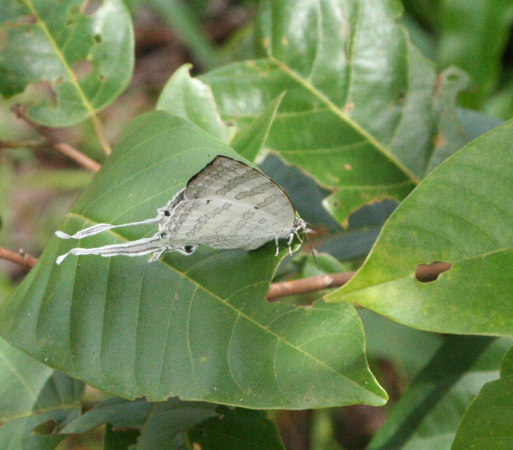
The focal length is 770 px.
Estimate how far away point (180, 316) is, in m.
0.106
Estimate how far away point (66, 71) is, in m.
0.152
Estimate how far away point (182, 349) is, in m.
0.104
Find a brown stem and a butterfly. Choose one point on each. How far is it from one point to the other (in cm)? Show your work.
Brown stem: pixel (52, 141), depth ≈ 14.2 cm
Butterfly: pixel (211, 215), depth ≈ 11.6 cm
Gap across the image ≈ 3.4 cm
Depth gap = 14.2 - 11.6 = 2.6 cm
Total distance = sqrt(gap across the image^2 + depth gap^2) = sqrt(3.4^2 + 2.6^2) = 4.3 cm
